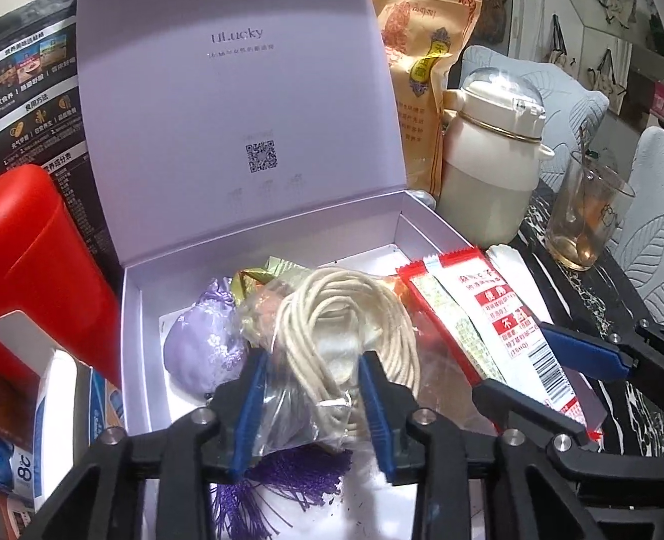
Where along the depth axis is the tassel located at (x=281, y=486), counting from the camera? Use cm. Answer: 13.2 cm
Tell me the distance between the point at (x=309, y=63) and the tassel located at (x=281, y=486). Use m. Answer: 0.260 m
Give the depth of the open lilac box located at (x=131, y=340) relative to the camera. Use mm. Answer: 142 mm
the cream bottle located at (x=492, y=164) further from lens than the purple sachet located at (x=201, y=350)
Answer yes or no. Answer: yes
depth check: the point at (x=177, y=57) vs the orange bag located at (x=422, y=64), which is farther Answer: the orange bag located at (x=422, y=64)
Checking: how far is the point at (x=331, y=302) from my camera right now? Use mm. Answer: 120 mm
